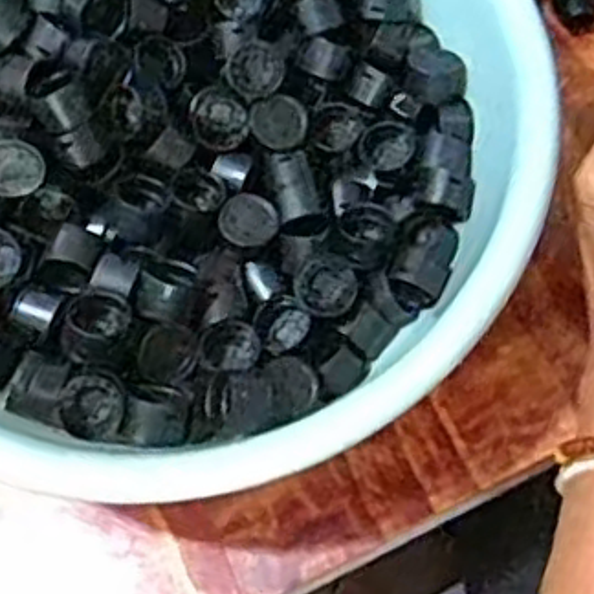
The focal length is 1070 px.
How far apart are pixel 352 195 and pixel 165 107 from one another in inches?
3.66

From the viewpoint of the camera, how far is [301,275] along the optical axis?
461 mm

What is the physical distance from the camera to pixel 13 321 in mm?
452

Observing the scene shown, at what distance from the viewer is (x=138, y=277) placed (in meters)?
0.451

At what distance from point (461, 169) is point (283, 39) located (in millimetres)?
101

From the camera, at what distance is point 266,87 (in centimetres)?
47.8

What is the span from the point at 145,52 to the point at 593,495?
26.6cm

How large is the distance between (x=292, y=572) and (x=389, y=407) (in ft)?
0.351

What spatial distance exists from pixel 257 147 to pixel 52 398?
13.8 centimetres

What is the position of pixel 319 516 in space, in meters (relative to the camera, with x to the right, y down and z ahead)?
(0.011, 0.092, 0.470)

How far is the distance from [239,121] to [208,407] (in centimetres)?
12.8

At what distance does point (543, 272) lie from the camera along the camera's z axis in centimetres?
49.0

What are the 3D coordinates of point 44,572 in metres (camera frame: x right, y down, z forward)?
(-0.105, 0.114, 0.479)

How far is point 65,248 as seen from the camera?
1.451 ft

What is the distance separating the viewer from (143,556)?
475mm

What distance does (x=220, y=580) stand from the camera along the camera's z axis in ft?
1.527

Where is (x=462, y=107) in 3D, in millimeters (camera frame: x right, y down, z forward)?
(77, -88, 482)

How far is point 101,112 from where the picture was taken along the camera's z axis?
0.464 meters
